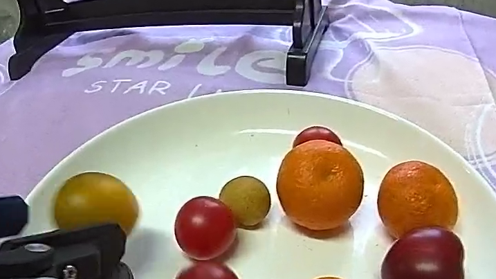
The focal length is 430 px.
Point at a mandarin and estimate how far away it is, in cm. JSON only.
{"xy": [319, 181], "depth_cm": 19.9}
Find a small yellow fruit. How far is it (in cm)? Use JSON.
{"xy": [246, 196], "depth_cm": 21.6}
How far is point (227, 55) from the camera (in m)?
0.40
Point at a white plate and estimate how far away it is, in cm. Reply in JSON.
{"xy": [173, 153], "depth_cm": 27.1}
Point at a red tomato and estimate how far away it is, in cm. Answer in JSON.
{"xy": [204, 221], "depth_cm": 20.1}
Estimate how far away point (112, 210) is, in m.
0.19
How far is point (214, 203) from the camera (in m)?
0.21
